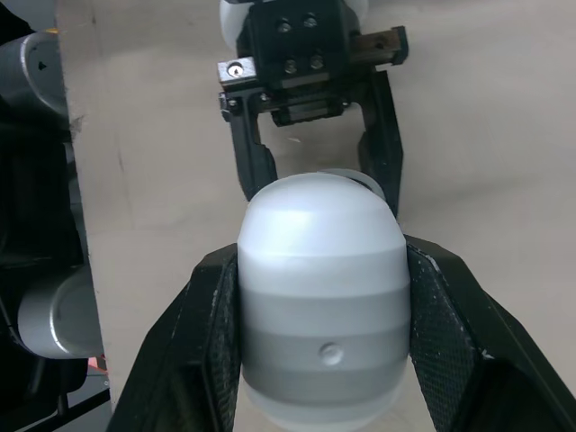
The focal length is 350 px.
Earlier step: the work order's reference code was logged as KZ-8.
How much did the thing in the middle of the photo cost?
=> I can't tell its price from the photo.
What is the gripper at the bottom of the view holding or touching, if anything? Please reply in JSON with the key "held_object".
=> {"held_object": "rounded white or pale grey object"}
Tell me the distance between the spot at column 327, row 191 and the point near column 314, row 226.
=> 1 centimetre.
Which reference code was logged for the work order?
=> The logged reference code was KZ-8.
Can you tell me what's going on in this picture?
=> A rounded, pale object sits between the black fingers of a gripper, with another black mechanical gripper facing it over a light beige surface.
